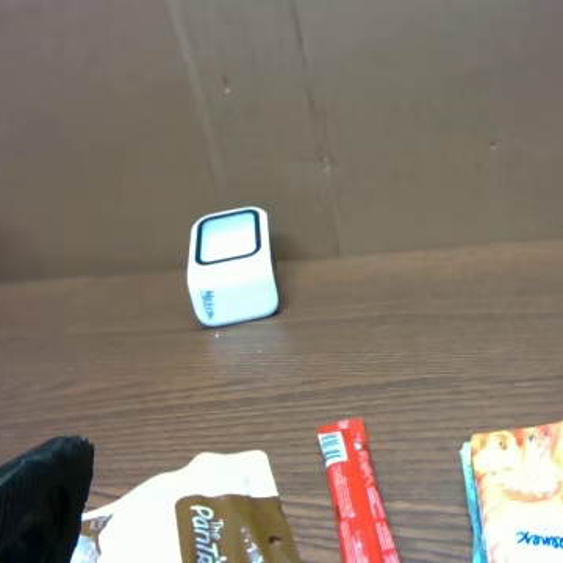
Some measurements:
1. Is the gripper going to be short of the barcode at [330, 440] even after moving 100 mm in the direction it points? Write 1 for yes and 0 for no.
1
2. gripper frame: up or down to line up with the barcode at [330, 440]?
Down.
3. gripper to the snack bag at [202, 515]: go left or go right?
Left.
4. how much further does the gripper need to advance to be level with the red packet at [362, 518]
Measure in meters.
0.131 m.
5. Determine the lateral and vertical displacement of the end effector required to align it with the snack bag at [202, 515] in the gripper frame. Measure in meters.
Left by 0.075 m / down by 0.168 m.
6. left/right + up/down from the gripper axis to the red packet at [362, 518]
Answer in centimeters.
Right by 1.4 cm / down by 16.9 cm.
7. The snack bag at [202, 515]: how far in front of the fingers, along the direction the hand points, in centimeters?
13.1 cm.
